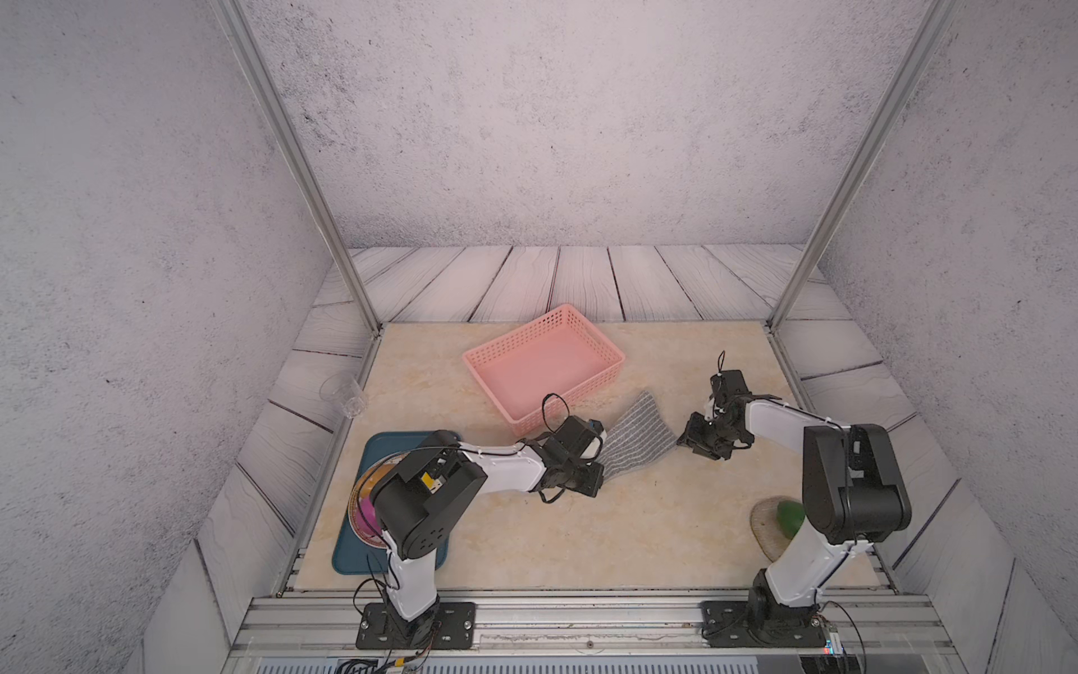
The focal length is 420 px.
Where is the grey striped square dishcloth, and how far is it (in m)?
(639, 432), 0.930 m
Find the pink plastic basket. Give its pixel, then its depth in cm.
(560, 353), 113.8 cm
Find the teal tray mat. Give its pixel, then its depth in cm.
(442, 548), 82.7 cm
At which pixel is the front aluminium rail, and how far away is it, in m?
(863, 625), 0.757 m
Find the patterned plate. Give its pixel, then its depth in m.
(362, 517), 0.512 m
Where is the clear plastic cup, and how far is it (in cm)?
(341, 391), 104.3 cm
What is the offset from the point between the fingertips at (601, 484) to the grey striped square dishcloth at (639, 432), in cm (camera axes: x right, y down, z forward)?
8.7, -11.0, 1.6
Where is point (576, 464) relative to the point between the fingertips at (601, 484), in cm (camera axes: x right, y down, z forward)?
-6.0, -7.3, -10.9
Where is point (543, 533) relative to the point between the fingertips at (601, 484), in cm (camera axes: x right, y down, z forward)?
-12.2, 7.9, -5.9
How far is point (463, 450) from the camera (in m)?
0.543
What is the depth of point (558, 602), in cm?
77.6
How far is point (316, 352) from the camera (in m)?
0.984
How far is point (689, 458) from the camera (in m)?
0.953
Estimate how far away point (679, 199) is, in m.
0.986
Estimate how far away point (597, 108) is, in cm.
84.4
